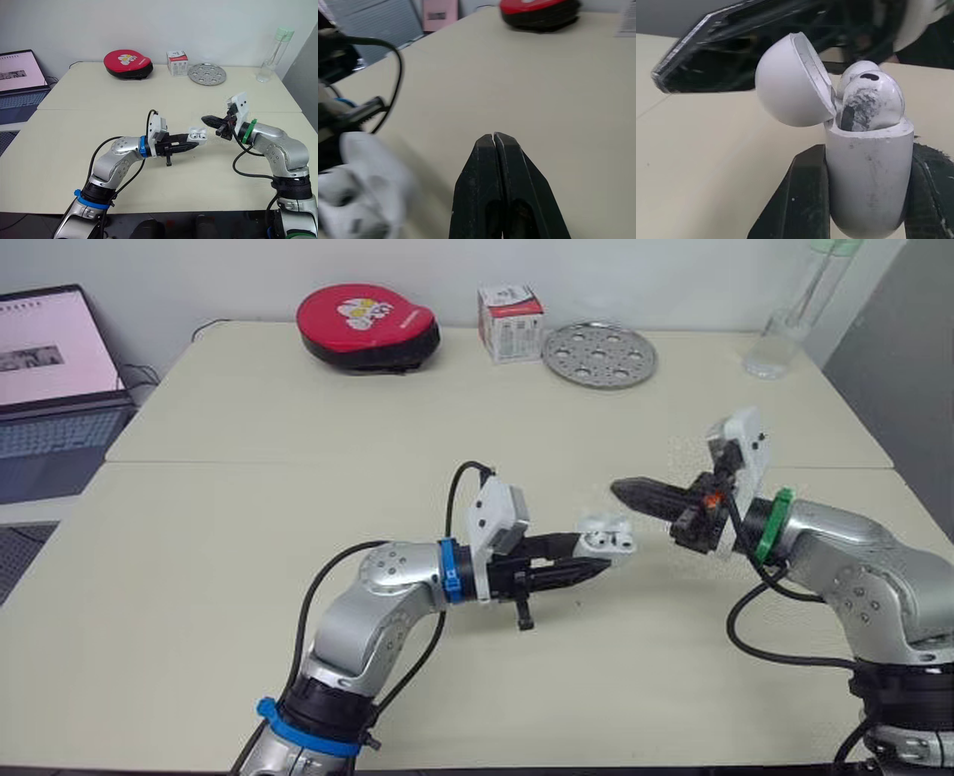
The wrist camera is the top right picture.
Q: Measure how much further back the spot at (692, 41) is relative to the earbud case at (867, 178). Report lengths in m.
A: Depth difference is 0.034 m.
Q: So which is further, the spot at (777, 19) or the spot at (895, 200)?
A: The spot at (777, 19), it's more distant.
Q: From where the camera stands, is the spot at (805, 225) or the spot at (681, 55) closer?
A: It's the spot at (805, 225).
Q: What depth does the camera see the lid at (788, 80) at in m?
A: About 0.078 m.
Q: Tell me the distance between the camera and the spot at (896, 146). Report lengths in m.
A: It's 0.071 m away.
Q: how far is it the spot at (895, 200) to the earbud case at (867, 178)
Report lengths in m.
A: Best guess: 0.009 m.
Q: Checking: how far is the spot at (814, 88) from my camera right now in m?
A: 0.076 m from the camera.
